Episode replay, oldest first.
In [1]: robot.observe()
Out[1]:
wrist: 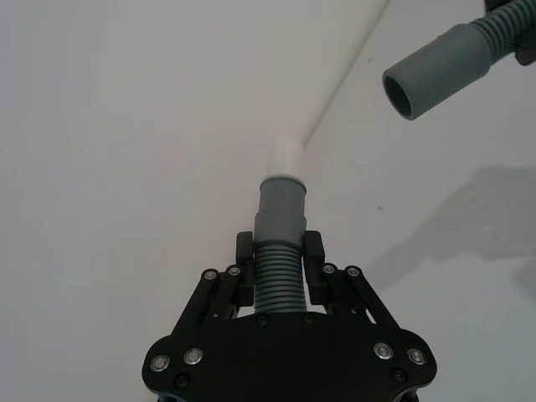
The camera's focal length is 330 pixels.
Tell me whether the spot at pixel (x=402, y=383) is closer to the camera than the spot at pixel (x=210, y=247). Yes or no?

yes

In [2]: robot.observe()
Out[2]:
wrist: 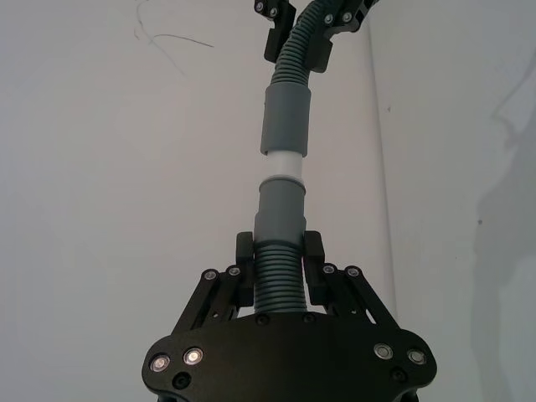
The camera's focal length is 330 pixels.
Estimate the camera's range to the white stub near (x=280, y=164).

17.5 centimeters

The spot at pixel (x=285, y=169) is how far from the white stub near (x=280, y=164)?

0.4 centimeters

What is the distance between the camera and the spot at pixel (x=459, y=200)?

30.8 centimeters

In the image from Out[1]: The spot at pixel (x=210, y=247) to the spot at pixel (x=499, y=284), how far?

26.8 centimeters

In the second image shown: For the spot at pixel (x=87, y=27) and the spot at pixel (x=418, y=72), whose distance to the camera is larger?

the spot at pixel (x=87, y=27)

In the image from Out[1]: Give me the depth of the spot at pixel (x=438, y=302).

20.3 centimeters

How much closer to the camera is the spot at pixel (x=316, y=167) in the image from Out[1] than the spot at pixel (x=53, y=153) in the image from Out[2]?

8.5 centimeters

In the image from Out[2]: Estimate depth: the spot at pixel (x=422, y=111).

40.0 centimeters

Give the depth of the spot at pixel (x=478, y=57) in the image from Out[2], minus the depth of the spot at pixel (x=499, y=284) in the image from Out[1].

13.6 centimeters

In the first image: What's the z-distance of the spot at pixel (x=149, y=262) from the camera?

34.3 centimeters

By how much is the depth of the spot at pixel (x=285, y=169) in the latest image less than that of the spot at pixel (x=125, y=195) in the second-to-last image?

15.7 centimeters

